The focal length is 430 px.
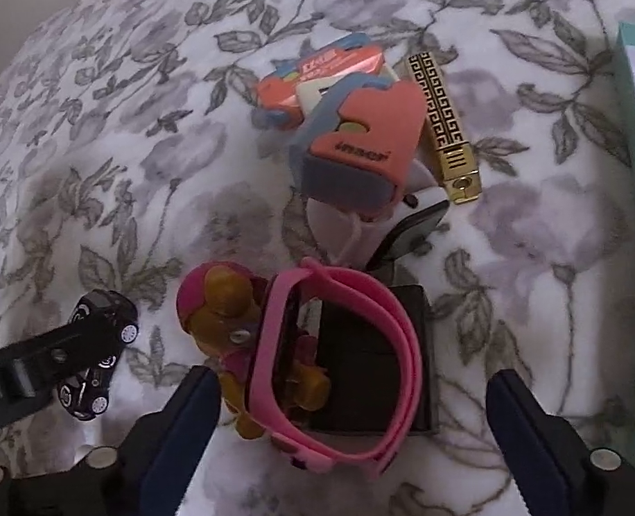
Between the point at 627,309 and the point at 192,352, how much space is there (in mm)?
192

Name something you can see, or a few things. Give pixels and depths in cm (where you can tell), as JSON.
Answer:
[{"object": "pink watch band", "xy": [342, 372]}, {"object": "black box", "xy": [377, 358], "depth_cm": 13.5}, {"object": "gold patterned bar", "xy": [443, 129], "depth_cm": 17.2}]

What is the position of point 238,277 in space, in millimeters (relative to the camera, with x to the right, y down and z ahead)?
(-30, 7, 159)

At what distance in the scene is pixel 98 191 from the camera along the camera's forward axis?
273 mm

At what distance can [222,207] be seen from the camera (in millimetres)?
223

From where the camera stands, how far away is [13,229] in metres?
0.31

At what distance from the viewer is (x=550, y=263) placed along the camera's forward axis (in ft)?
0.50

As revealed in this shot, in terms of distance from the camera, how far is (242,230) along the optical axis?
212mm

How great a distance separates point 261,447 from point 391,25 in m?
0.25

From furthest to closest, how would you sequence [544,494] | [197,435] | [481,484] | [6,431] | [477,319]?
[6,431], [477,319], [481,484], [197,435], [544,494]

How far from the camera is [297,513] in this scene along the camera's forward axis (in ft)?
0.49

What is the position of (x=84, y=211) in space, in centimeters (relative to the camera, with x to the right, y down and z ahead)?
(-16.7, -3.2, 27.1)

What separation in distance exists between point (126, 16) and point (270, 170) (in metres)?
0.36

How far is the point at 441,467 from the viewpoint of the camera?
13.8 cm

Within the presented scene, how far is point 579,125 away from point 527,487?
0.17 meters

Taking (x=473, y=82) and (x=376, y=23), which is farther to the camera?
(x=376, y=23)

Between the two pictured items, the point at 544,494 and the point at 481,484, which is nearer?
the point at 544,494

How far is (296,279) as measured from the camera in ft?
0.42
